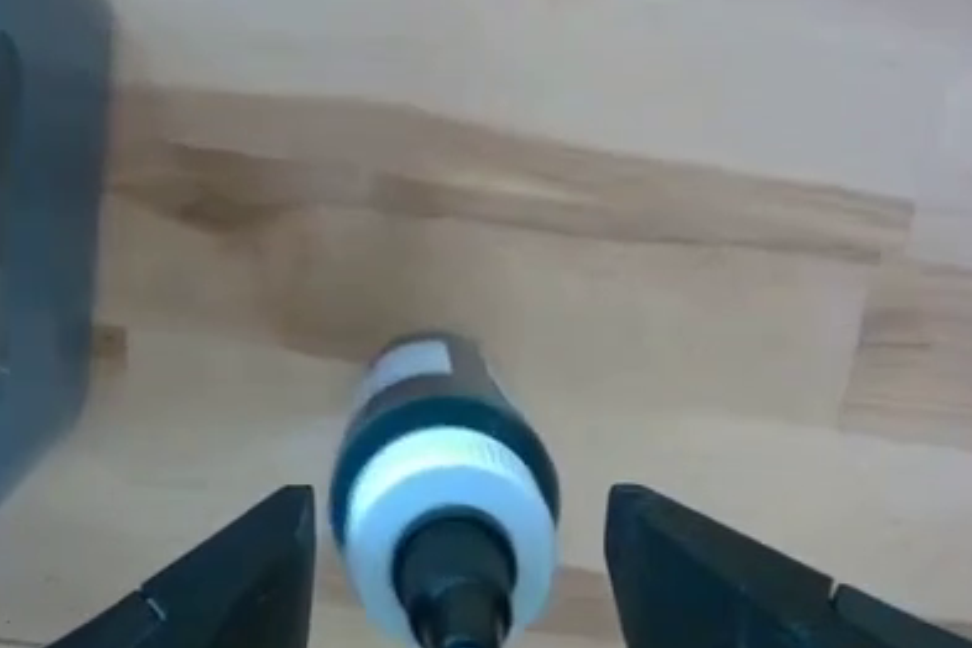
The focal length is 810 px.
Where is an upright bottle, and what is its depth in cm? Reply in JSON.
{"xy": [443, 500], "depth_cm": 9.9}
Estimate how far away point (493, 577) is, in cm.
9.0
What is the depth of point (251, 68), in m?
0.18
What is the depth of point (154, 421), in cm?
19.8
